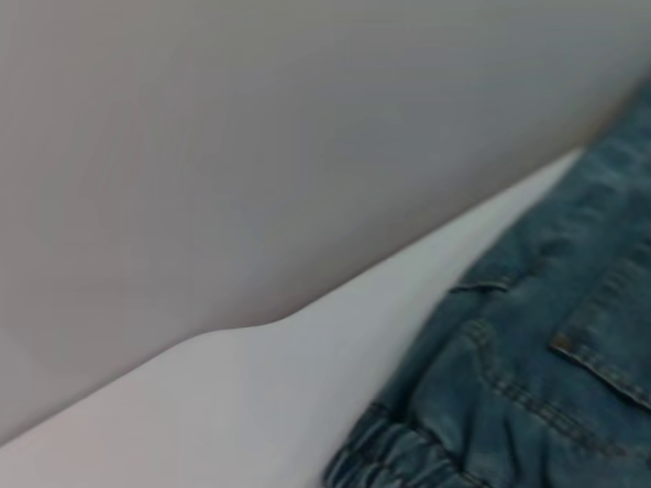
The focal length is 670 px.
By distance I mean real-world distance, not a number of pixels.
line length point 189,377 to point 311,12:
19.3 centimetres
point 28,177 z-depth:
26.2 centimetres
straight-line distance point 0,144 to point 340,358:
19.1 centimetres
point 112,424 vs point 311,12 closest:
Point 311,12
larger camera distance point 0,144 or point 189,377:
Point 189,377
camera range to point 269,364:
35.5 centimetres
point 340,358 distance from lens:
35.3 centimetres
